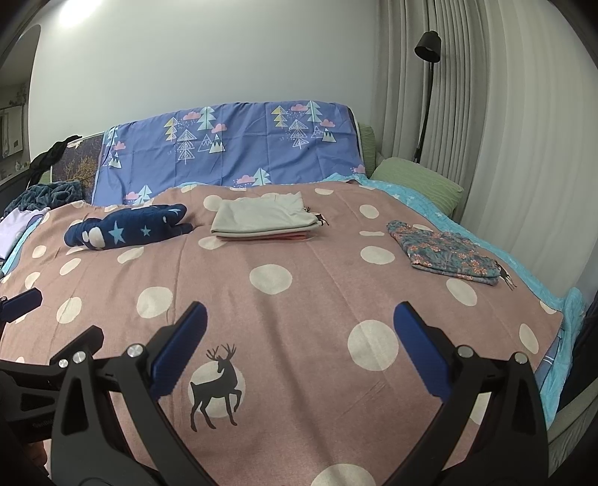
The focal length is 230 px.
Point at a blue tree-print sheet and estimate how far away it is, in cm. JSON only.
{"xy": [289, 142], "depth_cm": 113.3}
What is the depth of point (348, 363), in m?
0.251
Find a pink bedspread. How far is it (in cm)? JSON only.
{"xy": [335, 402], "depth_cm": 21.0}
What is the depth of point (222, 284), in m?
0.369
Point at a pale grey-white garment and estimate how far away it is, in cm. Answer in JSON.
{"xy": [273, 213], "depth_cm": 55.8}
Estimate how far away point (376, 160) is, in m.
1.371
